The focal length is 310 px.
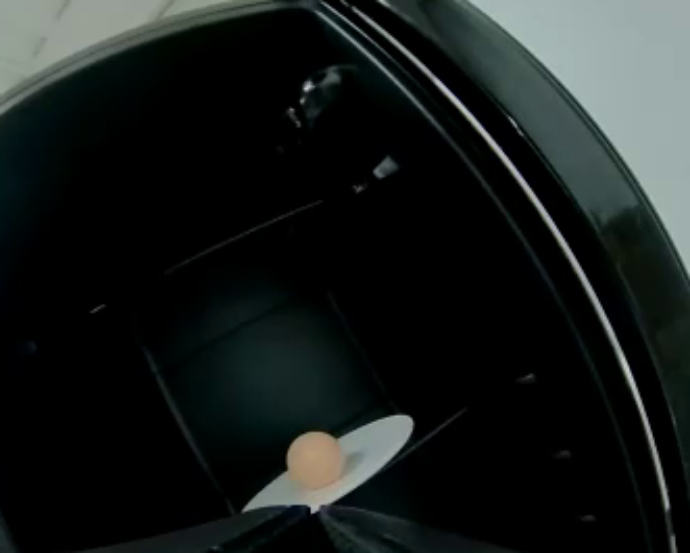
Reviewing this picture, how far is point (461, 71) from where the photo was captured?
19.4 cm

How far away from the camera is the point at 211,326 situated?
17.08 inches

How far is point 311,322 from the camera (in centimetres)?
46.8

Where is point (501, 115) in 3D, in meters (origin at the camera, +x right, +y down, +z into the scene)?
(0.097, -0.103, 0.186)

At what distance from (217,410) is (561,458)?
41.2 centimetres

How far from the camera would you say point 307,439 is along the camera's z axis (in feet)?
0.665

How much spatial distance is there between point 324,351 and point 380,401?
4.52 inches

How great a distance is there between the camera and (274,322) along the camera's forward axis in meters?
0.456

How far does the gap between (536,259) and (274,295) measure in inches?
14.35

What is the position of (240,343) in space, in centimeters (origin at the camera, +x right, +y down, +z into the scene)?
(-15.2, 9.4, 43.4)

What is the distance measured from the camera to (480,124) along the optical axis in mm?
199

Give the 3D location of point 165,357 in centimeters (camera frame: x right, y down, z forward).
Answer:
(-26.1, 11.1, 40.2)

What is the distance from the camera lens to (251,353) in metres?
0.432

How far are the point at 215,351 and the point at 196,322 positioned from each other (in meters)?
0.053

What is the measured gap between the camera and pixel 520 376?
229 millimetres

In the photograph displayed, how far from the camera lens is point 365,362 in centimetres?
46.1
